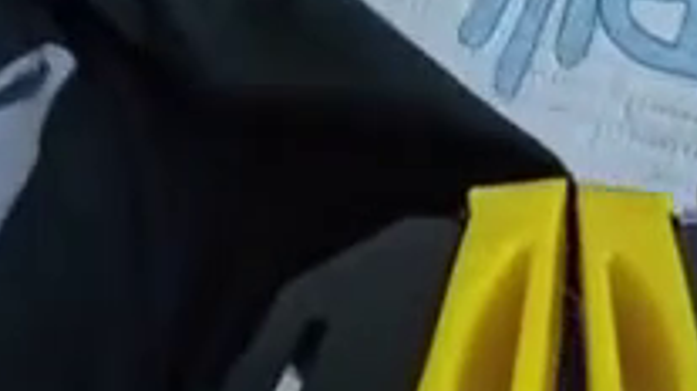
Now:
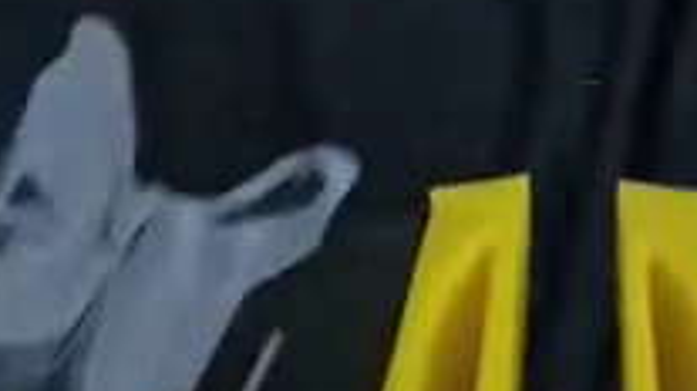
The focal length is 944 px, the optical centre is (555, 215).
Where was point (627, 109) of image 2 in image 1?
[279, 8]
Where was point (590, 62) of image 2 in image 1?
out of view
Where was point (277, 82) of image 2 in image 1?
out of view
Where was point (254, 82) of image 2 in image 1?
out of view
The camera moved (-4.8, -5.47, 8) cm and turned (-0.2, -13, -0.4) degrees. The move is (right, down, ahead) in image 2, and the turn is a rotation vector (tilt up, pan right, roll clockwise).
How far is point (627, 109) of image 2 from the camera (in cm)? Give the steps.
Same point in image 1: (279, 8)
Lens distortion: too large to triangulate
Estimated depth ≈ 32.7 cm
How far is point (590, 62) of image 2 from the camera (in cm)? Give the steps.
Same point in image 1: out of view, so can't triangulate
Estimated depth ≈ 33.8 cm
